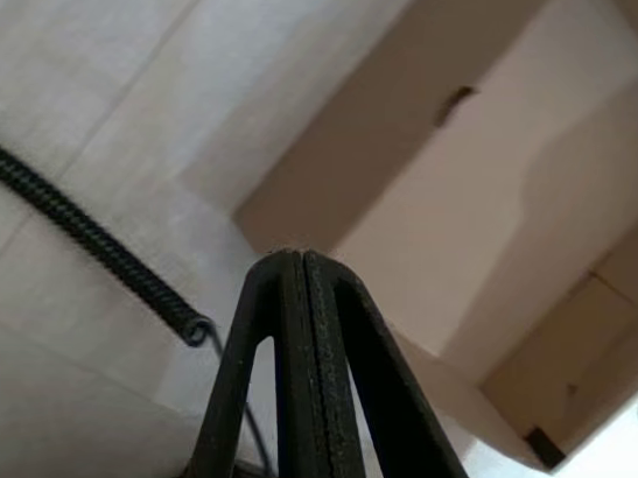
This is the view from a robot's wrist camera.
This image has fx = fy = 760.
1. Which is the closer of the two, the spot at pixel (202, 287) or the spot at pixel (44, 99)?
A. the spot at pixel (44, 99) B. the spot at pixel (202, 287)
A. the spot at pixel (44, 99)
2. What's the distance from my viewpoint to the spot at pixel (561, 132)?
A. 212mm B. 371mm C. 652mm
C. 652mm
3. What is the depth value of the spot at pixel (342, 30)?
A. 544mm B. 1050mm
A. 544mm
